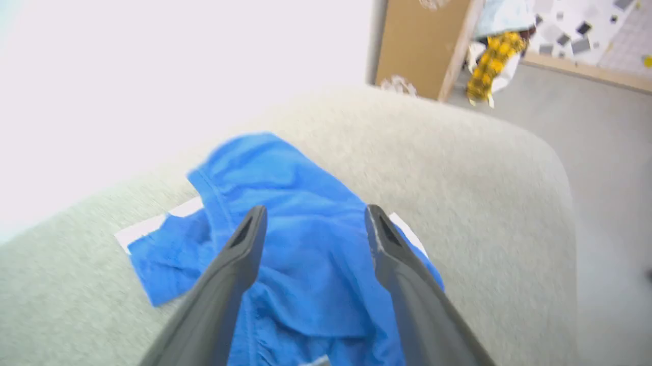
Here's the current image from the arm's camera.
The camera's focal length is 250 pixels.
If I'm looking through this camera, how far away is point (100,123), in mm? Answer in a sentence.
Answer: The distance from the camera to point (100,123) is 371 mm.
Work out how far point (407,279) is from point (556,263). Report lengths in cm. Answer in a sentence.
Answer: Going straight from point (407,279) to point (556,263) covers 24.7 cm.
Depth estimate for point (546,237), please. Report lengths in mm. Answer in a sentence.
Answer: Point (546,237) has a depth from the camera of 237 mm.
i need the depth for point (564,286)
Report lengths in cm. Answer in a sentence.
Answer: Looking through the camera, point (564,286) is about 20.5 cm away.
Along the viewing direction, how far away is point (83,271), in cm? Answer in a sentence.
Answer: Point (83,271) appears at a camera distance of 19.4 cm.
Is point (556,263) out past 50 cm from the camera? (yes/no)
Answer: No.
